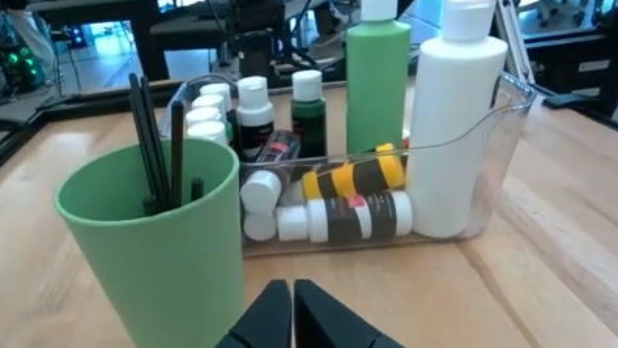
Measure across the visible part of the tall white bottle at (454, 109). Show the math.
Actual size ≈ 4.4 cm
Edge pixels: (414, 101), (483, 116)
Size in pixels = sqrt((483 - 414)^2 + (116 - 101)^2) = 71 px
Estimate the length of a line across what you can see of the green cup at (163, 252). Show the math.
Actual size ≈ 7.2 cm
Edge pixels: (103, 288), (238, 210)
Size in pixels = sqrt((238 - 103)^2 + (288 - 210)^2) = 156 px
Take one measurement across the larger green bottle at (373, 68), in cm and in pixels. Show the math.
Actual size ≈ 4.8 cm
Edge pixels: (348, 68), (406, 68)
Size in pixels = 406 - 348 = 58 px
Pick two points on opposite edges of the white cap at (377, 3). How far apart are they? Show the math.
Actual size ≈ 2.6 cm
Edge pixels: (362, 3), (396, 3)
Size in pixels = 396 - 362 = 34 px
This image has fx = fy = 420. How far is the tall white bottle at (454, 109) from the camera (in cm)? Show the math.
Depth = focal length * actual size / size in pixels = 420 * 4.4 / 71 = 26.0 cm
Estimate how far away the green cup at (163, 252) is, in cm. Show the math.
Depth = focal length * actual size / size in pixels = 420 * 7.2 / 156 = 19.4 cm
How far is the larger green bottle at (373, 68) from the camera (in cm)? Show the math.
Depth = focal length * actual size / size in pixels = 420 * 4.8 / 58 = 34.8 cm
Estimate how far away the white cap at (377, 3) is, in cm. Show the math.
Depth = focal length * actual size / size in pixels = 420 * 2.6 / 34 = 32.1 cm
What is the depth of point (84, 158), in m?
0.56
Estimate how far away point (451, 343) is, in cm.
24.7
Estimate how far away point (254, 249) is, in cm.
34.0
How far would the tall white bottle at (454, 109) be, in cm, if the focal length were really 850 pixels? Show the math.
Depth = focal length * actual size / size in pixels = 850 * 4.4 / 71 = 52.7 cm
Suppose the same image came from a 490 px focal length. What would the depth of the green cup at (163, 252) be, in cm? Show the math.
Depth = focal length * actual size / size in pixels = 490 * 7.2 / 156 = 22.6 cm
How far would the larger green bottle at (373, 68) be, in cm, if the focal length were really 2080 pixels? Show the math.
Depth = focal length * actual size / size in pixels = 2080 * 4.8 / 58 = 172.1 cm
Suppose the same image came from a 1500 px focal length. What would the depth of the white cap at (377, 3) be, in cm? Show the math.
Depth = focal length * actual size / size in pixels = 1500 * 2.6 / 34 = 114.7 cm
